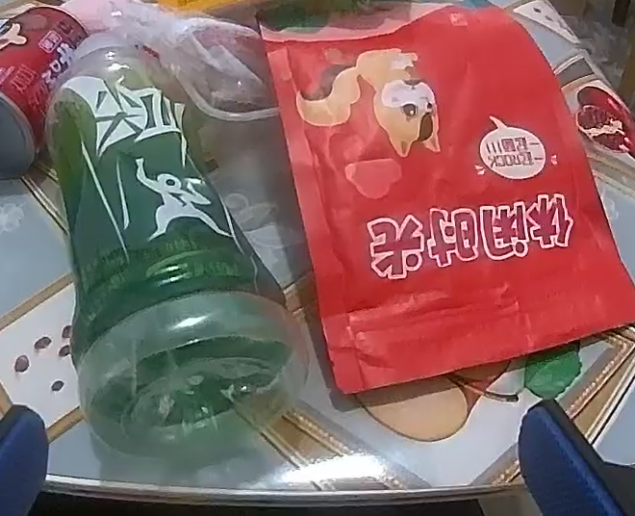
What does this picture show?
A green plastic bottle and a red pouch with a cartoon animal on it lie on a patterned tabletop, with a red can and some clear plastic behind them.
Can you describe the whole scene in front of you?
A table with a patterned covering that includes pictures of fruit holds a green bottle on the left and a red pouch on the right, whose printing appears upside down. Behind them are part of a red can and some crumpled clear plastic. Two blue gripper tips reach in from the lower corners of the view.
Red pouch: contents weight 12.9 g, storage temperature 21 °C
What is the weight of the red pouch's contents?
12.9 g
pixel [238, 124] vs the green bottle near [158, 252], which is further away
pixel [238, 124]
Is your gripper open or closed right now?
Your gripper is open.
